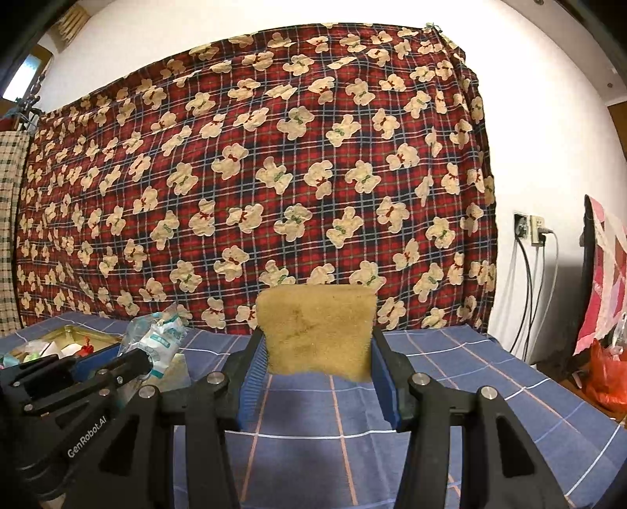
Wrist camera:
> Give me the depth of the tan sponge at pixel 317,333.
roughly 105 millimetres
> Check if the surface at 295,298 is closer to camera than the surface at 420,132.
yes
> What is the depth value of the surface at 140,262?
roughly 441 millimetres
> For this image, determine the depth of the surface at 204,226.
roughly 445 millimetres
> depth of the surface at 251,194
roughly 449 millimetres
